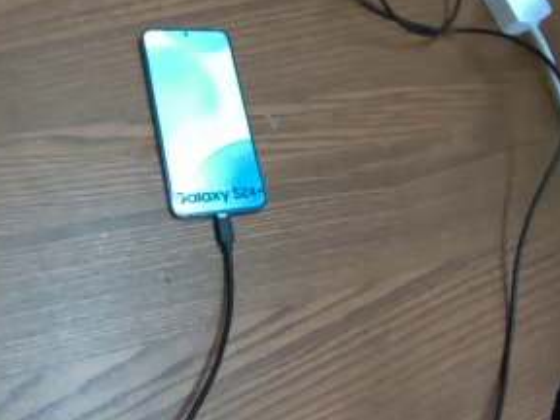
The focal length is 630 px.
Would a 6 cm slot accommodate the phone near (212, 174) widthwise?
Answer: No
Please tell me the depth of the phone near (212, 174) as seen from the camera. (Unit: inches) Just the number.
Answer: 18.7
